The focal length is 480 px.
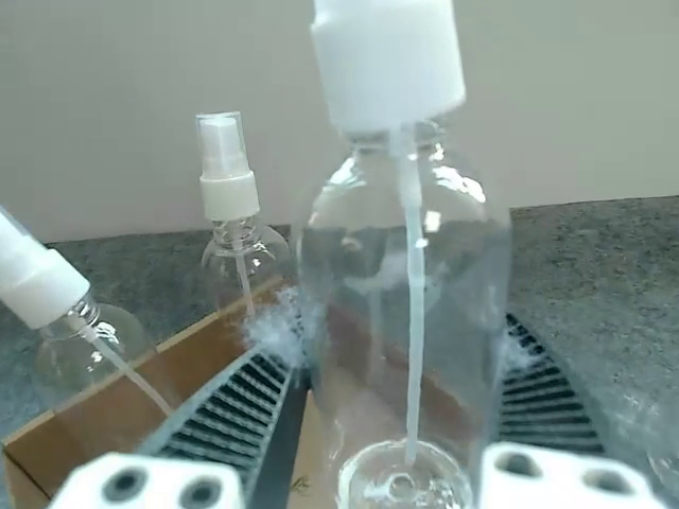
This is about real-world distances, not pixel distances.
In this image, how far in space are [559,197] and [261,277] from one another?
0.834 ft

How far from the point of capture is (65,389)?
17.4 cm

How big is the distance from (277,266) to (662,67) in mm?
278

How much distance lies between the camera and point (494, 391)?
0.319ft

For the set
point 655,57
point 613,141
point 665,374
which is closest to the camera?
point 665,374

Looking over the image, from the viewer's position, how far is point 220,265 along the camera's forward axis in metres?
0.20

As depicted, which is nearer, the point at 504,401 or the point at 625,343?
the point at 504,401

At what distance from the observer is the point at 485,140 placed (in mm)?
335

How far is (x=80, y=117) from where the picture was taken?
34.0 centimetres

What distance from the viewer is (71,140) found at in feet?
1.15

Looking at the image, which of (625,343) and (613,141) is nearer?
(625,343)

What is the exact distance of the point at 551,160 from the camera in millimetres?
342

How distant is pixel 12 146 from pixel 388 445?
0.37 m

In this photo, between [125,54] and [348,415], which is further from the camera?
[125,54]

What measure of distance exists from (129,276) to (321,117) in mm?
182

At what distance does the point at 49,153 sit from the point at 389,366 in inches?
14.00

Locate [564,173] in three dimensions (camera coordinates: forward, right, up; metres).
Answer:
(0.347, 0.163, 0.058)

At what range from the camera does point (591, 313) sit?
27.5 centimetres

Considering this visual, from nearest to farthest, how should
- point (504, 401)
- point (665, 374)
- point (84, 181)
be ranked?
1. point (504, 401)
2. point (665, 374)
3. point (84, 181)

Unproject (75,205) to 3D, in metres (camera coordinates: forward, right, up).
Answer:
(0.382, -0.209, 0.038)

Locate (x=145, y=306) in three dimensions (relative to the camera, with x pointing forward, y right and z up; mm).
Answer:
(324, -130, -36)

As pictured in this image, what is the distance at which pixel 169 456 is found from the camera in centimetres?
8.7

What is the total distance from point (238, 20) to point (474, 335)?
0.27 meters
